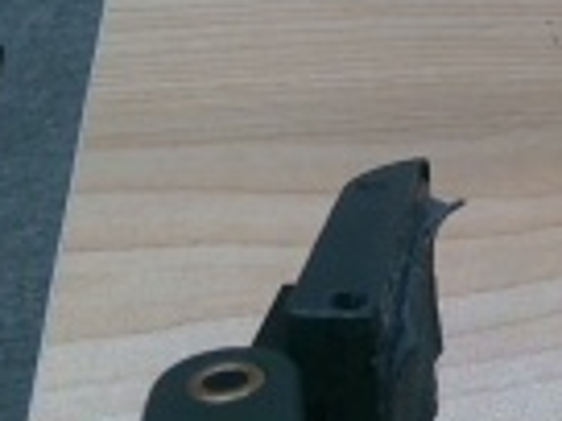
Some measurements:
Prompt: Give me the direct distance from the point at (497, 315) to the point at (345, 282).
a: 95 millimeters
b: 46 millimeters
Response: a: 95 millimeters

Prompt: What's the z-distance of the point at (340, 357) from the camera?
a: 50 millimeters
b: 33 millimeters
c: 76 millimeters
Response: c: 76 millimeters

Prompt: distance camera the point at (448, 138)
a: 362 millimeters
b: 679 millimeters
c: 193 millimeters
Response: c: 193 millimeters

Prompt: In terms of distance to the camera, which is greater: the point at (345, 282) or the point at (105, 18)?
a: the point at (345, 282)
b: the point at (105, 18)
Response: b: the point at (105, 18)

